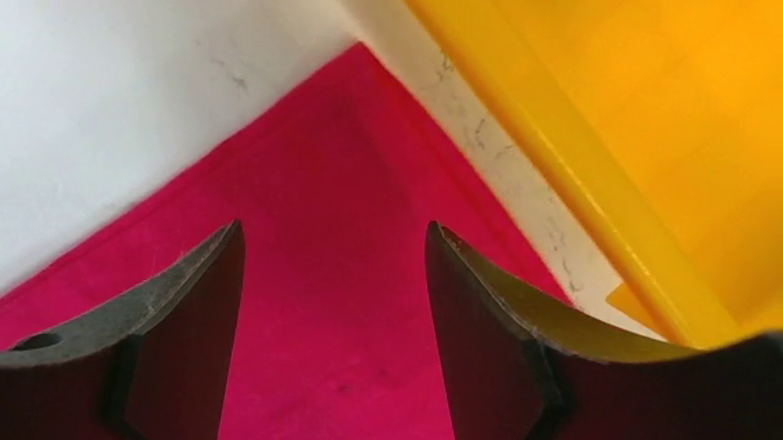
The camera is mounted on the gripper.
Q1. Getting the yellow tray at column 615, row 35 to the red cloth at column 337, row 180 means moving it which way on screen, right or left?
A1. Left

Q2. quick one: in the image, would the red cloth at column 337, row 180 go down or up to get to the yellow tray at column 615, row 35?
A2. Up

